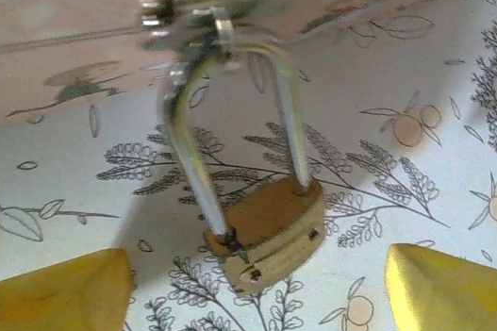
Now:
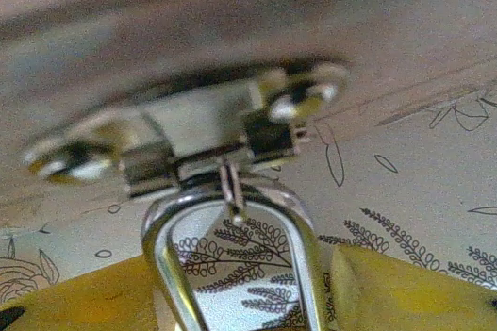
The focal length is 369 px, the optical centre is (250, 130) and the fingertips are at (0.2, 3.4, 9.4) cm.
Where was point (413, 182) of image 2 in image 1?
[321, 89]
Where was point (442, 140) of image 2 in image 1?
[342, 54]
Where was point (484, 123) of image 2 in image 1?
[372, 41]
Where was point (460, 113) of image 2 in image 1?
[355, 33]
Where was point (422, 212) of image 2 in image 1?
[327, 114]
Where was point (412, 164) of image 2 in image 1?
[320, 75]
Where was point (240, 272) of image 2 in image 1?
[175, 172]
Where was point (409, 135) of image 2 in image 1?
[318, 50]
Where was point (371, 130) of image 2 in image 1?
[291, 41]
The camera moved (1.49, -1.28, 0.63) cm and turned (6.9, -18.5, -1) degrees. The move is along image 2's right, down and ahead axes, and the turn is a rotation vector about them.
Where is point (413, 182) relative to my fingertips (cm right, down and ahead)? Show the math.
Same point in image 1: (321, 89)
Lens distortion: small
With the camera's turn undone = (321, 89) rotated by (-6.9, 18.5, 1) degrees = (457, 134)
Shift in y = 134 − 182 = -48 px
Pixels from centre = 134 − 130 = 4 px
Depth = (focal length × move down − pixels from centre × move ahead) / shift = (369 × (-1.28) − 4 × 0.63) / (-48) = (-472.32 − 2.52) / (-48) = -474.84 / (-48) = 9.9 cm
Right of the camera = (x − centre x) × depth / focal length = (413 − 250) × 9.9 / 369 = 4.4 cm
Down from the camera = (y − centre y) × depth / focal length = (182 − 130) × 9.9 / 369 = 1.4 cm
Offset = (right, down, depth) − fingertips = (4.4, 1.4, 9.9) − (0.2, 3.4, 9.4) = (4.2, -2.0, 0.5) cm
Between the fingers? maybe
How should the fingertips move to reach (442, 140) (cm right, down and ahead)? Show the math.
Same point in image 1: (342, 54)
Lens distortion: small
With the camera's turn undone = (342, 54) rotated by (-6.9, 18.5, 1) degrees = (483, 95)
Shift in y = 95 − 140 = -45 px
Pixels from centre = 95 − 130 = -35 px
Depth = (focal length × move down − pixels from centre × move ahead) / shift = (369 × (-1.28) − (-35) × 0.63) / (-45) = (-472.32 − (-22.05)) / (-45) = -450.27 / (-45) = 10.0 cm
Right of the camera = (x − centre x) × depth / focal length = (442 − 250) × 10.0 / 369 = 5.2 cm
Down from the camera = (y − centre y) × depth / focal length = (140 − 130) × 10.0 / 369 = 0.3 cm
Offset = (right, down, depth) − fingertips = (5.2, 0.3, 10.0) − (0.2, 3.4, 9.4) = (5.0, -3.1, 0.6) cm
Between the fingers? no
